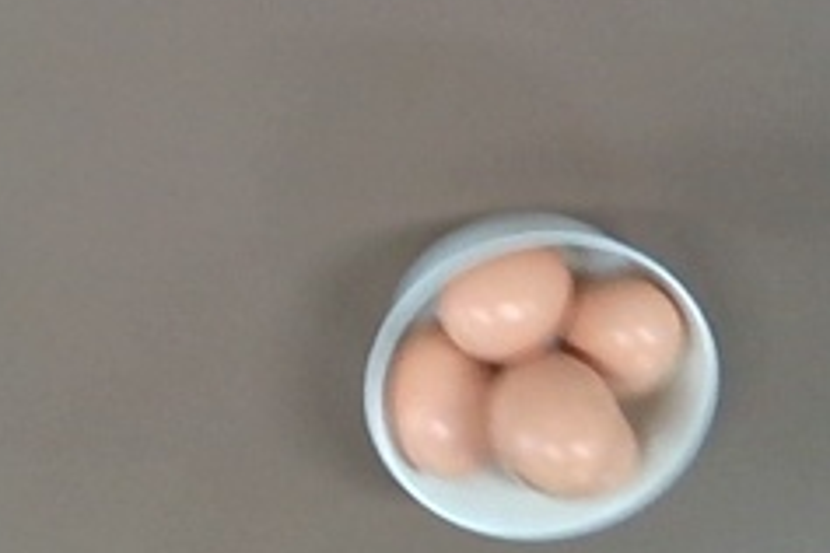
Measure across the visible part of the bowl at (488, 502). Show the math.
Physical span ≈ 11.6 cm
Edge pixels: (469, 527), (613, 239)
Span in the image = √((613 − 469)² + (527 − 239)²) = 322 px
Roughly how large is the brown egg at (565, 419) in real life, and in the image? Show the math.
Physical span ≈ 4.6 cm
Edge pixels: (565, 355), (565, 495)
Span in the image = 495 − 355 = 140 px
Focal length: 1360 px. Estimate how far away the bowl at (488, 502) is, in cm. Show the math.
Depth = focal length × physical span ÷ span in the image = 1360 × 11.6 ÷ 322 = 49.0 cm
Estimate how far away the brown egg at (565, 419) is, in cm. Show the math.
Depth = focal length × physical span ÷ span in the image = 1360 × 4.6 ÷ 140 = 44.7 cm
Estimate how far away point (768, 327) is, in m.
0.513
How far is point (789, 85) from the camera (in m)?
0.478
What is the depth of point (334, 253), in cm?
49.3
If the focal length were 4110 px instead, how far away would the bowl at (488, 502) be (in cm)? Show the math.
Depth = focal length × physical span ÷ span in the image = 4110 × 11.6 ÷ 322 = 148.1 cm
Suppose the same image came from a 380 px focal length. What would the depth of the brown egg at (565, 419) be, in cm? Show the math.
Depth = focal length × physical span ÷ span in the image = 380 × 4.6 ÷ 140 = 12.5 cm
